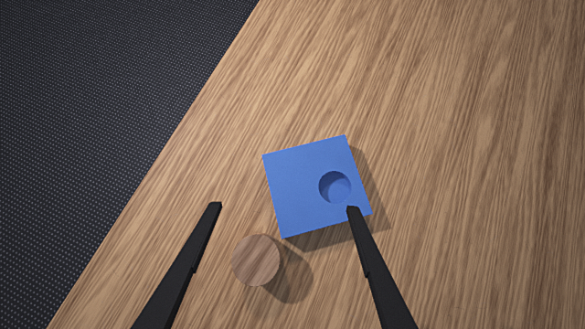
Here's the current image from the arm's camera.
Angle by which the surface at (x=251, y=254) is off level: 0 degrees
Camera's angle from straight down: 15 degrees
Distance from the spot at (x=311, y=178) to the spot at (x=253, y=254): 10 cm
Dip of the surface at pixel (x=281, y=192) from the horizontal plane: 0 degrees
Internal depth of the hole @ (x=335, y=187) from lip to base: 1 cm
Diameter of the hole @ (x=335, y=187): 4 cm
